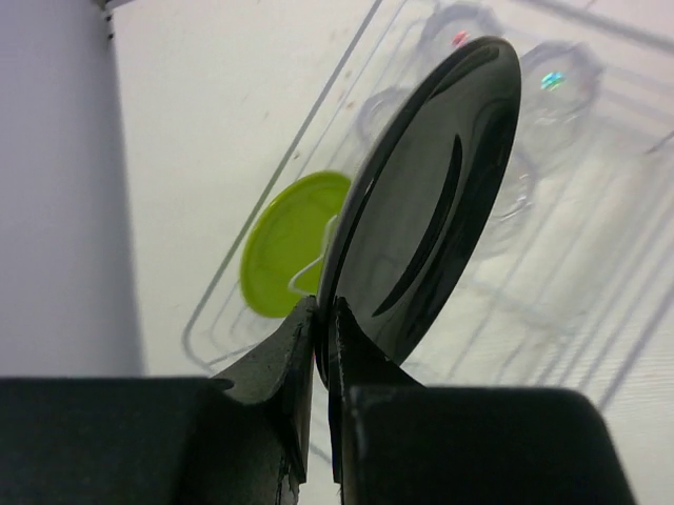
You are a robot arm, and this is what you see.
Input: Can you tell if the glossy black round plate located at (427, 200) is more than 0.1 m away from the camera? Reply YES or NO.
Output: YES
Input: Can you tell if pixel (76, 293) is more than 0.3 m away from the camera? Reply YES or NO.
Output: YES
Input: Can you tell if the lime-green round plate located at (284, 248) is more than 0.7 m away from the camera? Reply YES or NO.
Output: NO
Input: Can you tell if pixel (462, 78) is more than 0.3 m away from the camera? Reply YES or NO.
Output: NO
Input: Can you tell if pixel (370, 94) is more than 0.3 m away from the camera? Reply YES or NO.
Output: YES
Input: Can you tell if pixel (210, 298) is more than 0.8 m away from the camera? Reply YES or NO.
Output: NO
